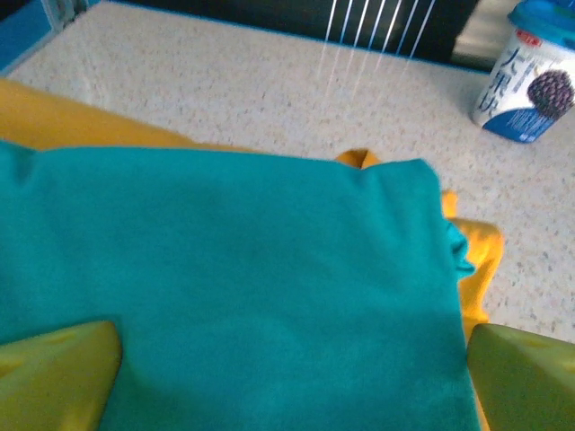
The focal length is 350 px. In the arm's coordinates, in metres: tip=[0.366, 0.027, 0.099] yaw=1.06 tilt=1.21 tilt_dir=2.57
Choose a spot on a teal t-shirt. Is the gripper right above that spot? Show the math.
Teal t-shirt: pixel (234, 269)
Where the gripper would land: (292, 343)
Error right in the image: about -0.017 m
Error up in the image: about 0.016 m
Image right, in the arm's axes = (cos(yaw), sin(yaw)) = (cos(1.06), sin(1.06)) = (0.489, 0.872)
Image up, in the arm's axes = (-sin(yaw), cos(yaw)) = (-0.872, 0.489)
Move = error right * image right + error up * image up = -0.017 * (0.489, 0.872) + 0.016 * (-0.872, 0.489) = (-0.022, -0.007) m
Goal = tip + move = (0.366, 0.027) + (-0.022, -0.007) = (0.344, 0.020) m
Distance to move = sqrt((-0.022)^2 + (-0.007)^2) = 0.023 m
Lined up (within 0.02 m)? 0.023 >= 0.02, so no
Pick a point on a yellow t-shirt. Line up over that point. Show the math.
Yellow t-shirt: pixel (53, 120)
Where the gripper would land: (292, 343)
Error right in the image: about -0.088 m
Error up in the image: about 0.069 m
Image right, in the arm's axes = (cos(yaw), sin(yaw)) = (cos(1.06), sin(1.06)) = (0.489, 0.872)
Image up, in the arm's axes = (-sin(yaw), cos(yaw)) = (-0.872, 0.489)
Move = error right * image right + error up * image up = -0.088 * (0.489, 0.872) + 0.069 * (-0.872, 0.489) = (-0.103, -0.043) m
Goal = tip + move = (0.366, 0.027) + (-0.103, -0.043) = (0.263, -0.016) m
Distance to move = sqrt((-0.103)^2 + (-0.043)^2) = 0.112 m
Lined up before the move (within 0.02 m)? 0.112 >= 0.02, so no
